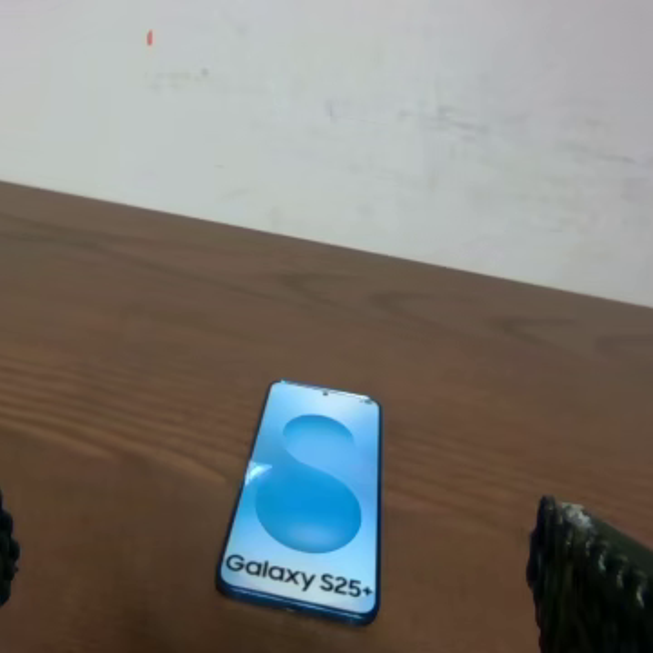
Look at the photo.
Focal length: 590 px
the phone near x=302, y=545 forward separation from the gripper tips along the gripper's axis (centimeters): 14.0
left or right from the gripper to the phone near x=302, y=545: right
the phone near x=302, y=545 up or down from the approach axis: down
